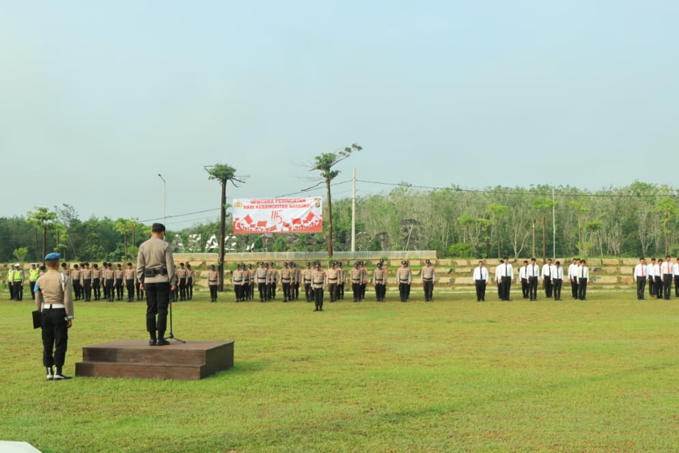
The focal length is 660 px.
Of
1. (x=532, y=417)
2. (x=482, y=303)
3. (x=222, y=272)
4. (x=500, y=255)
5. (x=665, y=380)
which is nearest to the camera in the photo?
(x=532, y=417)

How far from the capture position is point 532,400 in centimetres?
658

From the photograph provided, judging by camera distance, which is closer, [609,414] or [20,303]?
[609,414]

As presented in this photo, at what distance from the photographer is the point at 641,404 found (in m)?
6.30

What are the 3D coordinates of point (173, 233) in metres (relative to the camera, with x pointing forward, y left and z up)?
(66.72, 16.71, -0.72)

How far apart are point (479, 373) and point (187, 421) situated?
12.9ft

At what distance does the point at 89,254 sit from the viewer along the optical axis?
6761 cm

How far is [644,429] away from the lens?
5374 mm

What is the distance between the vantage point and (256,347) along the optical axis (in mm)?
11364

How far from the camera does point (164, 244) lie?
352 inches

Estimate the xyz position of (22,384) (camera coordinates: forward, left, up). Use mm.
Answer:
(7943, 3800, -1895)

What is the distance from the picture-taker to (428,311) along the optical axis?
1994cm

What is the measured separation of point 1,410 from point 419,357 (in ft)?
18.7

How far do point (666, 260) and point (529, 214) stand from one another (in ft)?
167

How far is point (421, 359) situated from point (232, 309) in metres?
13.2

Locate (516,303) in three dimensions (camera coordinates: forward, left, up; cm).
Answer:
(2354, -640, -280)

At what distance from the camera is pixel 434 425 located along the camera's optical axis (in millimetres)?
5609

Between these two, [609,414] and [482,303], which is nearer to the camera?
[609,414]

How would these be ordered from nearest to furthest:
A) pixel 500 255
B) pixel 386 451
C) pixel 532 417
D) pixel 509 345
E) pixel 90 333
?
pixel 386 451 < pixel 532 417 < pixel 509 345 < pixel 90 333 < pixel 500 255

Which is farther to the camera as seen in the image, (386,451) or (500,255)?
(500,255)

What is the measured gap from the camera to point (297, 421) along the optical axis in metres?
5.83

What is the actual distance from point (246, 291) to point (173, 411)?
2180cm

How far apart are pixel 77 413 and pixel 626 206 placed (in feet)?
261
